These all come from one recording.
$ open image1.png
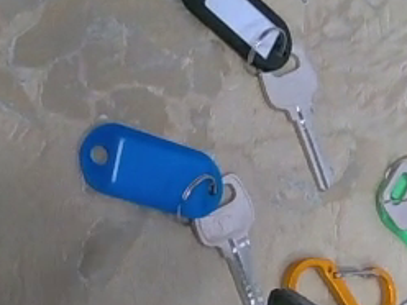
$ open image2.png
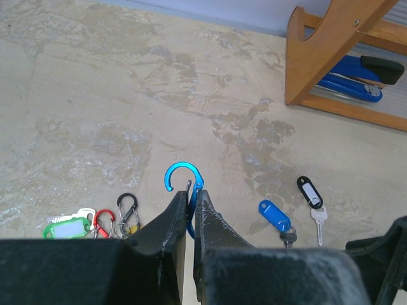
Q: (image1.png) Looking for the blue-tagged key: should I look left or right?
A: left
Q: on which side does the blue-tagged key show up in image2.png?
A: right
